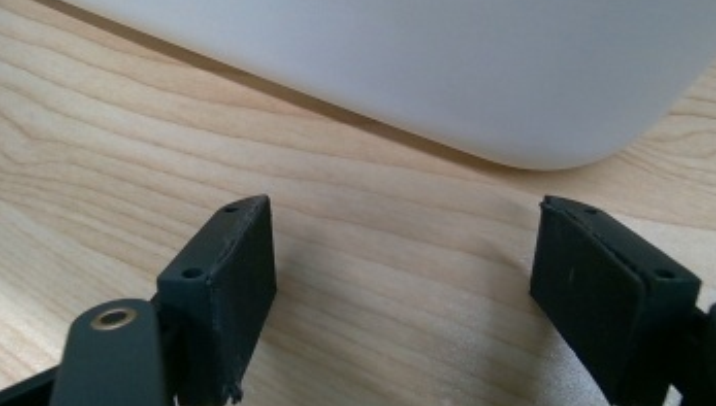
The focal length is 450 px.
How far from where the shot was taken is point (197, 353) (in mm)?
66

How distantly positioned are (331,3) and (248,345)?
0.222ft

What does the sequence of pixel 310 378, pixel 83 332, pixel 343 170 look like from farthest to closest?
pixel 343 170 → pixel 310 378 → pixel 83 332

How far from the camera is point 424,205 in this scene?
0.116 meters

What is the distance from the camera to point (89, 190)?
120 millimetres

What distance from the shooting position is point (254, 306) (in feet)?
0.270

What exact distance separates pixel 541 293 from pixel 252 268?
0.063 metres

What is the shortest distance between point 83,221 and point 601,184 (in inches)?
5.33

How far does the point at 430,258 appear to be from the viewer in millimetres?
108

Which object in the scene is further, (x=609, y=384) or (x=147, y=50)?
(x=147, y=50)

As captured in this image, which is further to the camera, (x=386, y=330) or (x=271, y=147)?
(x=271, y=147)

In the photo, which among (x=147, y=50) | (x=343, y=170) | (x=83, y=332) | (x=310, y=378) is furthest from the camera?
(x=147, y=50)

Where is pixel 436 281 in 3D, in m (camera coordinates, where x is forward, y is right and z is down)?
(0.105, 0.019, 0.019)

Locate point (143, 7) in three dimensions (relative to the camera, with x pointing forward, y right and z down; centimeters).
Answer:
(12.4, -5.8, -5.3)

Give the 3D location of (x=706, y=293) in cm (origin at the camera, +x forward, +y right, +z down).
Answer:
(10.2, 8.2, 2.1)

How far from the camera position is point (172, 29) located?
12.5cm

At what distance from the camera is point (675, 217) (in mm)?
113

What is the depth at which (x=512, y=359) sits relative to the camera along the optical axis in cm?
9.6

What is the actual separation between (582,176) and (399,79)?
0.059 meters

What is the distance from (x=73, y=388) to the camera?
0.050 m

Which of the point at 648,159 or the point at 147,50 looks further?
the point at 147,50

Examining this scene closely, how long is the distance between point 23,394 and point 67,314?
0.053 metres

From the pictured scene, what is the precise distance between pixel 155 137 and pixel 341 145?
0.174 feet
